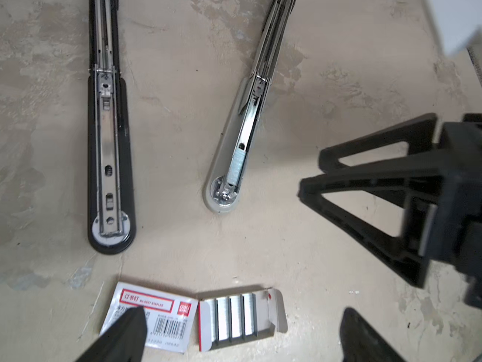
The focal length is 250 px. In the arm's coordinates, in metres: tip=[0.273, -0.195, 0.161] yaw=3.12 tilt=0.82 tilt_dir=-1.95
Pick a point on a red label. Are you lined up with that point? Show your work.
Red label: at (133, 298)
Going straight down, the gripper lands at: (180, 286)
Error right in the image ≈ -0.039 m
Error up in the image ≈ -0.007 m
Image right, in the arm's axes = (cos(yaw), sin(yaw)) = (cos(3.12), sin(3.12)) = (-1.000, 0.022)
Image up, in the arm's axes = (-sin(yaw), cos(yaw)) = (-0.022, -1.000)
Move = error right * image right + error up * image up = -0.039 * (-1.000, 0.022) + (-0.007) * (-0.022, -1.000) = (0.039, 0.006) m
New position = tip + move = (0.273, -0.195) + (0.039, 0.006) = (0.312, -0.189) m
Distance to move = sqrt(0.039^2 + 0.006^2) = 0.039 m
Lined up (within 0.02 m)? 0.039 >= 0.02, so no
